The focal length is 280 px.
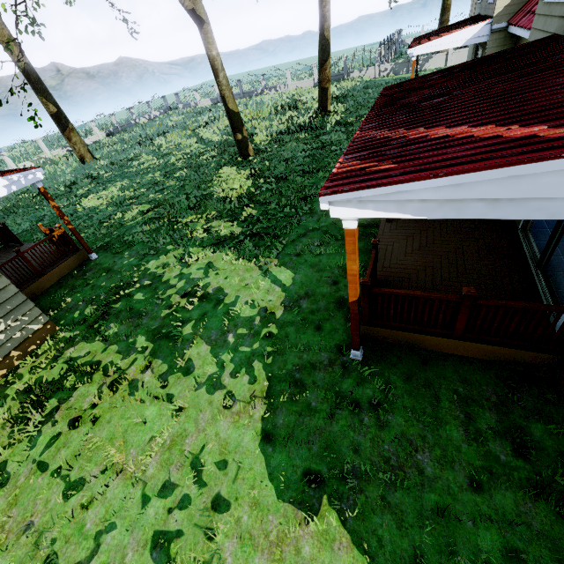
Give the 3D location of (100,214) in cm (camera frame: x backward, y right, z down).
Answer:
(-1325, -851, -317)

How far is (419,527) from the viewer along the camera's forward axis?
329 cm

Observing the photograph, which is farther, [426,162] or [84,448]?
[84,448]

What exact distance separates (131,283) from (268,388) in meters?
5.83

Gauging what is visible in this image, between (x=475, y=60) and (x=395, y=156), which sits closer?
(x=395, y=156)

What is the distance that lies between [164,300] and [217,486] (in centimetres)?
483

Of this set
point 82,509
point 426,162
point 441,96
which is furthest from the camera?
point 441,96

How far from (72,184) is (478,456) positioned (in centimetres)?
2449

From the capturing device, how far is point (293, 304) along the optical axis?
6.48 m

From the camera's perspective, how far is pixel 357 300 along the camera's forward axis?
4.18 meters

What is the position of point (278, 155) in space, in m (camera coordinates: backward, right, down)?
(-15.09, -0.17, -6.77)

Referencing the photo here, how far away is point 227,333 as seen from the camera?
6195 millimetres

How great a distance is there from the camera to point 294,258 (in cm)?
782

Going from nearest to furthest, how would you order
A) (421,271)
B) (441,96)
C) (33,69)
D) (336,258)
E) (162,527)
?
(162,527) < (441,96) < (421,271) < (336,258) < (33,69)

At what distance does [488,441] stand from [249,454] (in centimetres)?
333

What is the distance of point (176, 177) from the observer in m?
15.7

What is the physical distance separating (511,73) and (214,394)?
7250 mm

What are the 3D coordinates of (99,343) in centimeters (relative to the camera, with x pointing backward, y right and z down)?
(-678, -439, 147)

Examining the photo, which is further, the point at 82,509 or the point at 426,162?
the point at 82,509

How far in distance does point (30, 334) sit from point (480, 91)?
10.4 metres

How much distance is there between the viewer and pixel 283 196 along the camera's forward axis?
11148mm

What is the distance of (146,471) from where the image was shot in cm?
435

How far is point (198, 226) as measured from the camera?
33.5 feet
